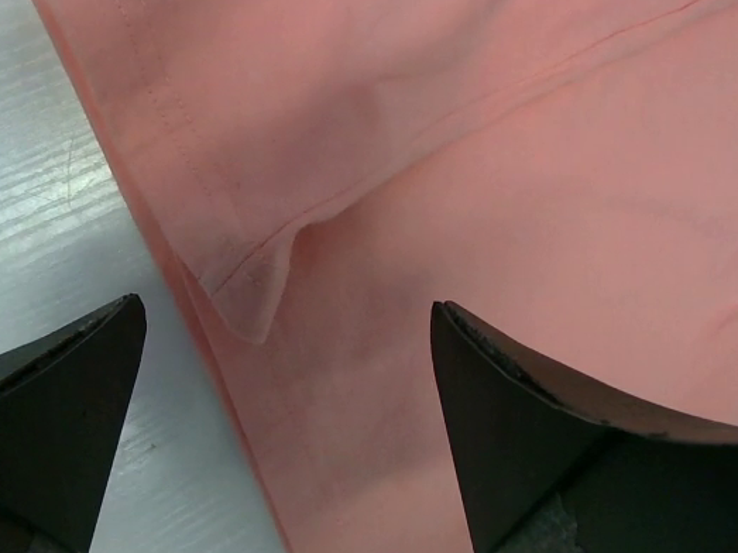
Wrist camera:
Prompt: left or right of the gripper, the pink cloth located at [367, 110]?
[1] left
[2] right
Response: 2

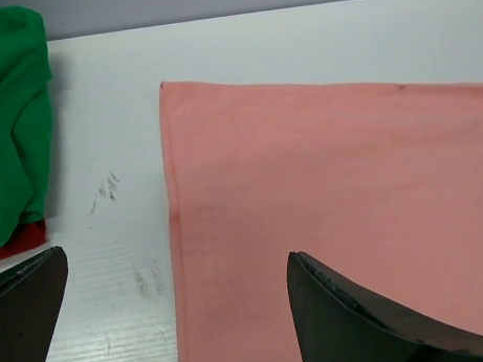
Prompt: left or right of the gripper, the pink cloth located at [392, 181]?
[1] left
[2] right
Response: 2

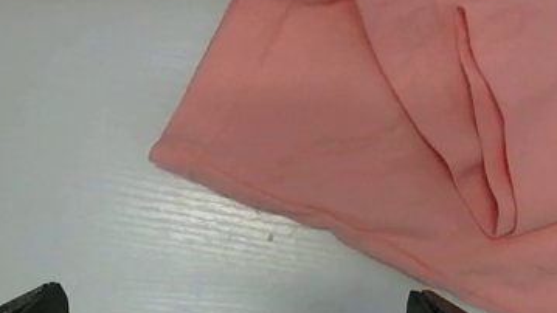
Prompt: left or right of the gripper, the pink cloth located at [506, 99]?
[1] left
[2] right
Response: 2

